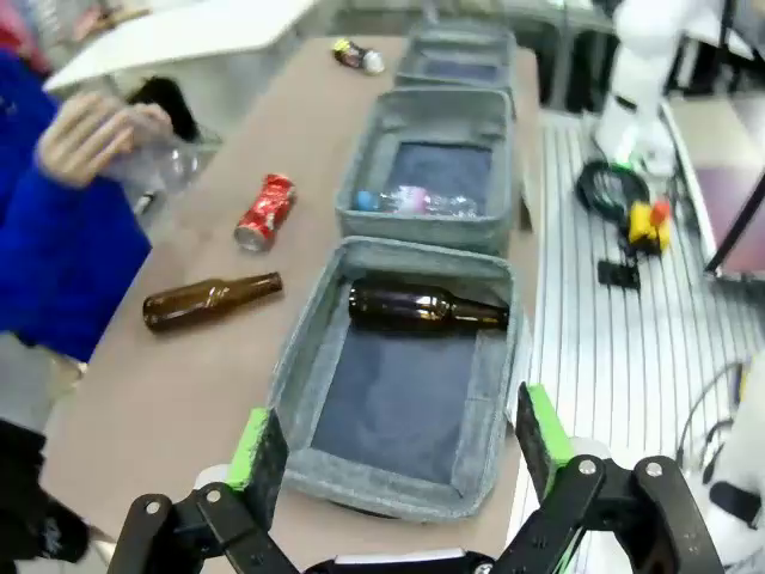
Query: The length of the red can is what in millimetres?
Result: Around 128 mm
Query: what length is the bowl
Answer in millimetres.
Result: Not in frame
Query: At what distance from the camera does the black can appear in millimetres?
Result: Around 866 mm
